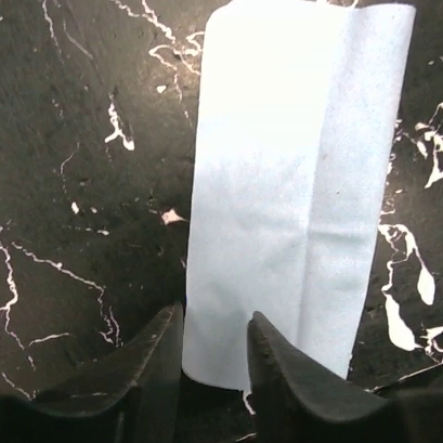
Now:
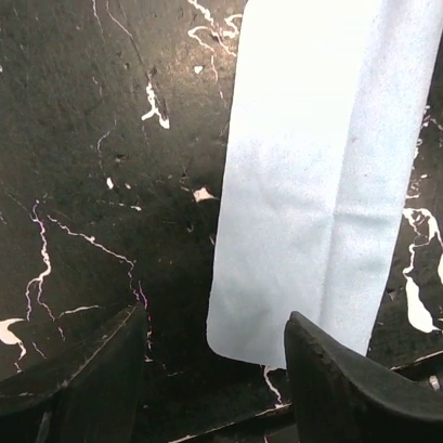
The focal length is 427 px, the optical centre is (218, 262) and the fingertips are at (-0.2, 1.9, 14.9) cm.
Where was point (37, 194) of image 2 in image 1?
[0, 221]
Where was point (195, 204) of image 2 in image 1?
[164, 226]
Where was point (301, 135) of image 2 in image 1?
[270, 154]
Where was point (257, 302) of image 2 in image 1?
[232, 326]
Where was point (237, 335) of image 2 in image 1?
[214, 360]
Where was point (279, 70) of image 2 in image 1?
[244, 87]
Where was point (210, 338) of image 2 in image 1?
[186, 364]
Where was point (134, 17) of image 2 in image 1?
[93, 38]
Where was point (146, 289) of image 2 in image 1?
[118, 315]
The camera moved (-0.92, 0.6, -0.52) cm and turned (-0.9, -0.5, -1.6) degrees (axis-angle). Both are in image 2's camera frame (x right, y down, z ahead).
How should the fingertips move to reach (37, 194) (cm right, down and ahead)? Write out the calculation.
In image 1: (0, 221)
Lens distortion: small
With the camera's turn undone = (0, 221) rotated by (0.9, 0.5, 1.6) degrees = (6, 208)
Shift in x = 6 - 37 = -31 px
Pixels from centre = 6 - 218 = -212 px
Depth = (focal length · move right - pixels from centre · move ahead) / shift = (427 · (-0.92) - (-212) · (-0.52)) / (-31) = (-392.84 - 110.24) / (-31) = -503.08 / (-31) = 16.2 cm
Right of the camera = (x - centre x) · depth / focal length = (37 - 218) · 16.2 / 427 = -6.9 cm
Down from the camera = (y - centre y) · depth / focal length = (194 - 262) · 16.2 / 427 = -2.6 cm
Offset = (right, down, depth) - fingertips = (-6.9, -2.6, 16.2) - (-0.2, 1.9, 14.9) = (-6.7, -4.5, 1.3) cm
Would closing now pinch that exact spot? no
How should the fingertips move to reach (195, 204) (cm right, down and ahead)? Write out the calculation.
In image 1: (164, 226)
Lens distortion: small
With the camera's turn undone = (164, 226) rotated by (0.9, 0.5, 1.6) degrees = (169, 218)
Shift in x = 169 - 195 = -26 px
Pixels from centre = 169 - 218 = -49 px
Depth = (focal length · move right - pixels from centre · move ahead) / shift = (427 · (-0.92) - (-49) · (-0.52)) / (-26) = (-392.84 - 25.48) / (-26) = -418.32 / (-26) = 16.1 cm
Right of the camera = (x - centre x) · depth / focal length = (195 - 218) · 16.1 / 427 = -0.9 cm
Down from the camera = (y - centre y) · depth / focal length = (204 - 262) · 16.1 / 427 = -2.2 cm
Offset = (right, down, depth) - fingertips = (-0.9, -2.2, 16.1) - (-0.2, 1.9, 14.9) = (-0.7, -4.1, 1.2) cm
Would closing now pinch that exact spot? no
